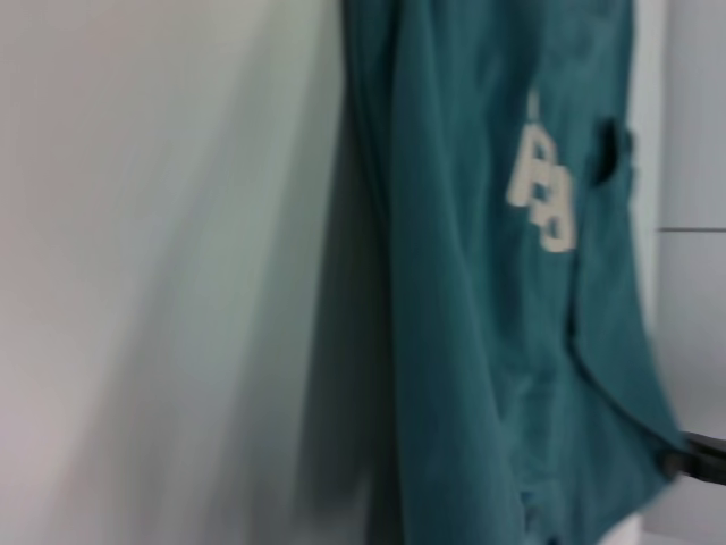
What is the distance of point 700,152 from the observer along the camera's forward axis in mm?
910

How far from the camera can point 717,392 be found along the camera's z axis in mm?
859

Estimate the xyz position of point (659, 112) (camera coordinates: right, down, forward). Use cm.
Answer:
(41.1, -22.3, 94.2)

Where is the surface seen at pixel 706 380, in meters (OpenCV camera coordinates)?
(0.435, 0.128, 0.866)

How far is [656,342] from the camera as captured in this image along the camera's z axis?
2.940 ft

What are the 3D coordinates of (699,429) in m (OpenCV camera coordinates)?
(0.423, 0.187, 0.859)

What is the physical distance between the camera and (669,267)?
0.906 m

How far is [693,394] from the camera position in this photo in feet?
2.854

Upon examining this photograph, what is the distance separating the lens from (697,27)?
0.935m

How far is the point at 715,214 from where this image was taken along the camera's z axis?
89.1 centimetres

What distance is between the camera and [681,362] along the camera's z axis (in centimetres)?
88.2

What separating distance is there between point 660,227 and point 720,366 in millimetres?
191

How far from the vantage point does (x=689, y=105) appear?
92.6cm

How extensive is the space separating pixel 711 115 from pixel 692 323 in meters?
0.274

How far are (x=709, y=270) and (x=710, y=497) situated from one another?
0.286m
